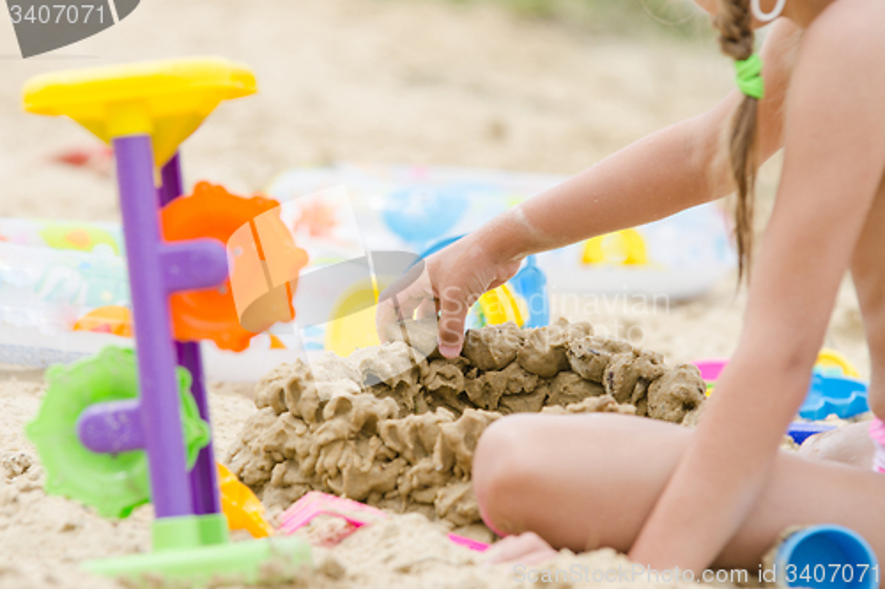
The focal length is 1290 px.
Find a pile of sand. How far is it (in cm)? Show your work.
Position in the image: (438, 414)
Edge pixels: (229, 457), (696, 368)
Span in the image = sqrt((696 - 229)^2 + (457 - 368)^2) = 475 px
Real span: about 38.7 cm
Distance = focal length * real span / span in the image = 1290 * 38.7 / 475 = 105.1 cm
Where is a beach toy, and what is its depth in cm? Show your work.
Position in the image: (153, 282)
Edge pixels: (135, 66), (177, 575)
Span in the image = sqrt((177 - 135)^2 + (575 - 66)^2) = 511 px
Real span: about 32.7 cm
Distance = focal length * real span / span in the image = 1290 * 32.7 / 511 = 82.5 cm
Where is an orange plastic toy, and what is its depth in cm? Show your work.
Position in the image: (220, 299)
Edge pixels: (223, 188), (238, 351)
Span in the image = sqrt((238 - 223)^2 + (351 - 188)^2) = 164 px
Real span: about 11.1 cm
Distance = focal length * real span / span in the image = 1290 * 11.1 / 164 = 87.3 cm
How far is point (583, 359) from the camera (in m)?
1.094
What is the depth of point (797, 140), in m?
0.844
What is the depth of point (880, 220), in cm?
92.6
